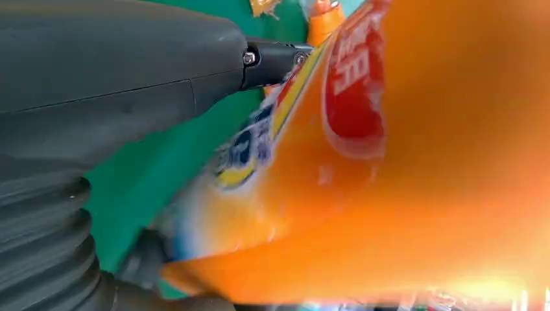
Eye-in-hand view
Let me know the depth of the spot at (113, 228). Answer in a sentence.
The distance from the camera to the spot at (113, 228) is 27.4 centimeters.
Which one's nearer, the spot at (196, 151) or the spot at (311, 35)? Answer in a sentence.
Comparing the spot at (196, 151) with the spot at (311, 35), the nearer to the camera is the spot at (196, 151).
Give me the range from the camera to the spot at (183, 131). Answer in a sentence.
Along the camera's viewing axis, the spot at (183, 131) is 31.7 centimeters out.
